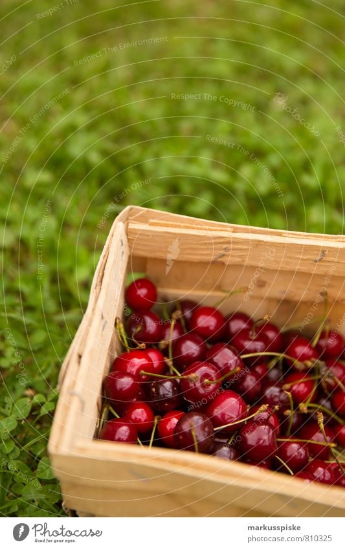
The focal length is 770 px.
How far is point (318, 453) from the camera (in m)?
0.427
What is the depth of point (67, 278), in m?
0.590
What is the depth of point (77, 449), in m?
0.353
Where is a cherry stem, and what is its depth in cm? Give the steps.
Location: (326, 440)
Edges: (317, 412), (343, 474)
Size in pixels = sqrt((343 - 317)**2 + (474 - 412)**2) = 67 px
Real size ~ 3.6 cm
Distance = focal length * real size / size in pixels = 770 * 3.6 / 67 = 41.4 cm
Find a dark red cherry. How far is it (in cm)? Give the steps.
Location: (194, 432)
Edges: (183, 414), (206, 452)
Size in pixels = sqrt((206 - 183)**2 + (452 - 414)**2) = 44 px
Real size ~ 2.2 cm
Distance = focal length * real size / size in pixels = 770 * 2.2 / 44 = 38.5 cm
